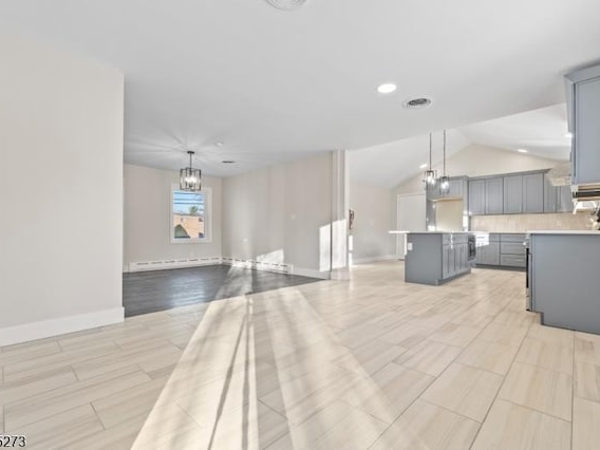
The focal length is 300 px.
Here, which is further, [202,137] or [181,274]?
[181,274]

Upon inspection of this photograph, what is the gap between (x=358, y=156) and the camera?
7489 mm

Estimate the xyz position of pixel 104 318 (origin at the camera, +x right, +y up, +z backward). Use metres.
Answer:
(-1.80, -0.86, -2.77)

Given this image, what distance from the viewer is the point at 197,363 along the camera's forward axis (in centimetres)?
203

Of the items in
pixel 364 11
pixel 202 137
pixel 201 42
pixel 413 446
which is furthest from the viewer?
pixel 202 137

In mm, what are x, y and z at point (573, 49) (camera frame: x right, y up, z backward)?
(2256, 1450, -2375)

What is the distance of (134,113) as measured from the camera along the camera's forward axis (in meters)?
3.93

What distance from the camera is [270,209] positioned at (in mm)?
6997

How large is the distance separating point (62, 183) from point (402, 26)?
3033 mm

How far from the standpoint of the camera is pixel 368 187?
9428 millimetres

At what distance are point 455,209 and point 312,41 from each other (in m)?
8.28

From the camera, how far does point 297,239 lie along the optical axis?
631 centimetres

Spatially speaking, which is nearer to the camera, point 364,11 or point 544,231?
point 364,11

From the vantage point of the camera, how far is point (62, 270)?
256 centimetres

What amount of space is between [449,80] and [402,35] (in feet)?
3.14

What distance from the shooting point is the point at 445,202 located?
9268 mm

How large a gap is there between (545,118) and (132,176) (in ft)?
27.3

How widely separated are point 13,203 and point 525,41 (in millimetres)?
4232

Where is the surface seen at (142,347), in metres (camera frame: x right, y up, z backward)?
(-1.22, -0.95, -2.33)

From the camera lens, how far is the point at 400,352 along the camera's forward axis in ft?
7.18

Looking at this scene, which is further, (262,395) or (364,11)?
(364,11)

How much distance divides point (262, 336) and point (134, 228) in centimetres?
562

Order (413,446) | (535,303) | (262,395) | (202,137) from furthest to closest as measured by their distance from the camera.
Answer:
(202,137) → (535,303) → (262,395) → (413,446)
